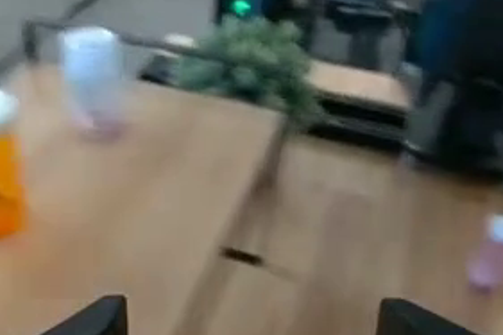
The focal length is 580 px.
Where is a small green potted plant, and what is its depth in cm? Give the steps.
Location: (256, 74)
Edges: (212, 34), (309, 126)
Size in the image = √((309 − 212)² + (126 − 34)²) = 134 px
True size ≈ 12.3 cm
Depth = focal length × true size ÷ size in the image = 580 × 12.3 ÷ 134 = 53.2 cm
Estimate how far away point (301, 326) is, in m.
0.45
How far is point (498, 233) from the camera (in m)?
0.45
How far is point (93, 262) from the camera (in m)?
0.29
